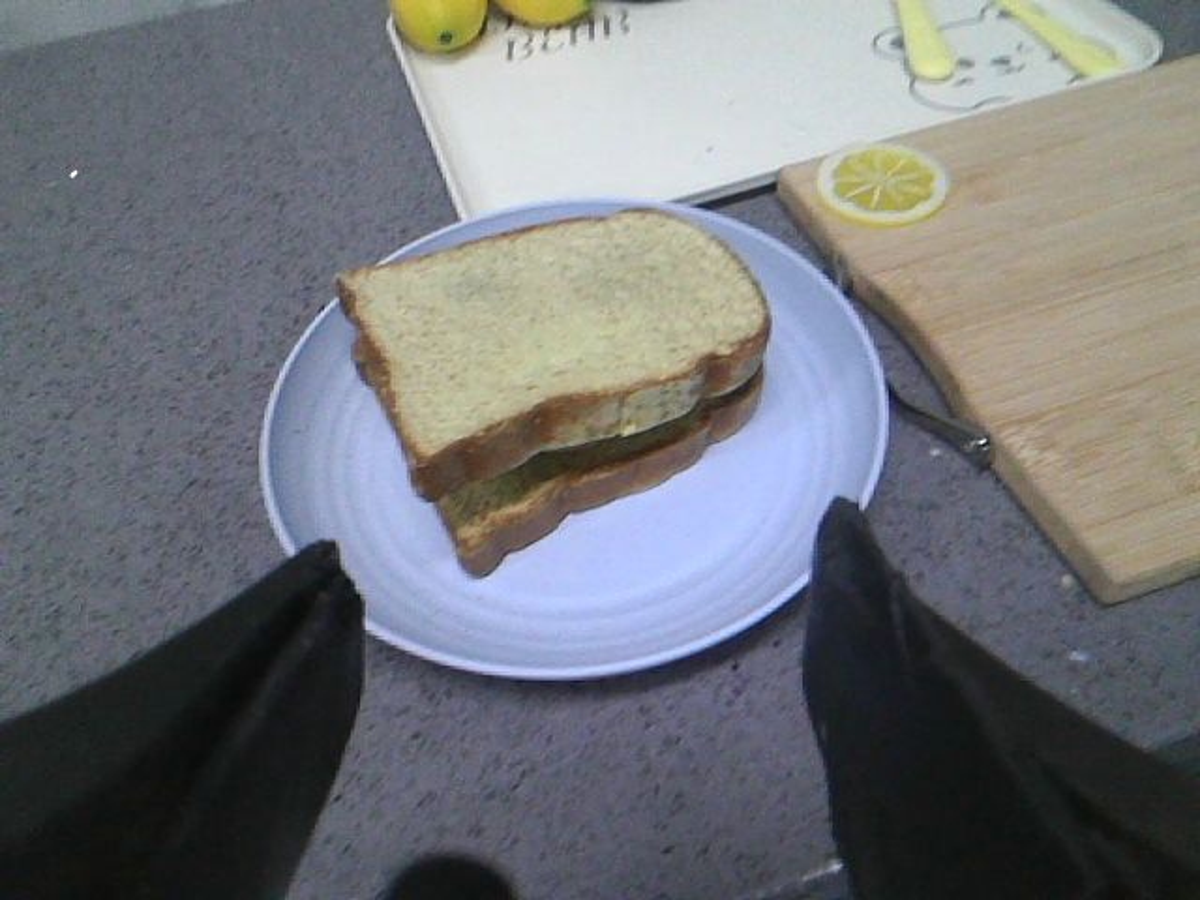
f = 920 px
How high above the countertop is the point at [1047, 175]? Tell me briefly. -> The point at [1047, 175] is 16 mm above the countertop.
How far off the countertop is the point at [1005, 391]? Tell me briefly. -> Measured up from the countertop, the point at [1005, 391] is at 17 mm.
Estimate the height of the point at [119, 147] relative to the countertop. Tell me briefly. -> Relative to the countertop, the height of the point at [119, 147] is 0 mm.
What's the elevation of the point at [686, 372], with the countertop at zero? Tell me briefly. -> Relative to the countertop, the height of the point at [686, 372] is 54 mm.
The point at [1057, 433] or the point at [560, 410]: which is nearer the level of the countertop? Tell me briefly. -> Of the point at [1057, 433] and the point at [560, 410], the point at [1057, 433] is lower.
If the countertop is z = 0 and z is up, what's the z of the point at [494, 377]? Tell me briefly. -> Relative to the countertop, the height of the point at [494, 377] is 64 mm.
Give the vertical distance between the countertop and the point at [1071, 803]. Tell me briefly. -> Measured up from the countertop, the point at [1071, 803] is at 207 mm.
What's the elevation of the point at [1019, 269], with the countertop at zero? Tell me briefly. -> Relative to the countertop, the height of the point at [1019, 269] is 17 mm.
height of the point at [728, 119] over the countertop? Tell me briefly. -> Relative to the countertop, the height of the point at [728, 119] is 0 mm.
